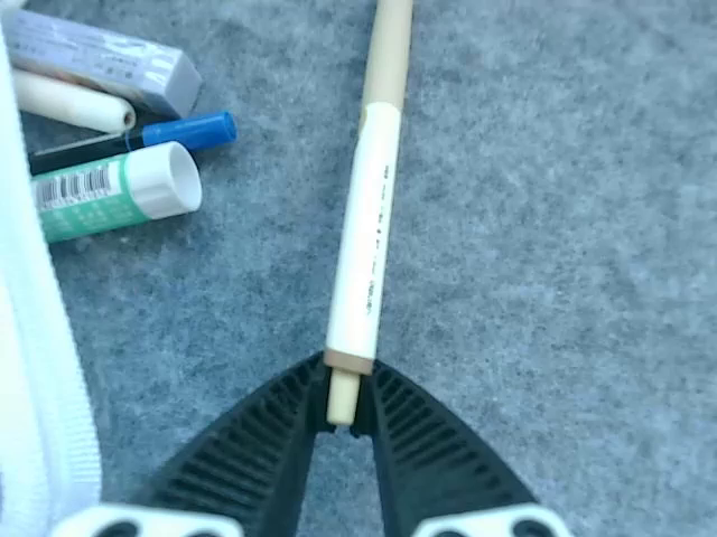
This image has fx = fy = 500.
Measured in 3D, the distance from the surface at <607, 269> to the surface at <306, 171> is 9 cm.
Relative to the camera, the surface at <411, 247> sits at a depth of 14 cm.
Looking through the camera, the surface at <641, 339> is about 14 cm away.
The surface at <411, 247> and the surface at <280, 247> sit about 4 cm from each other.
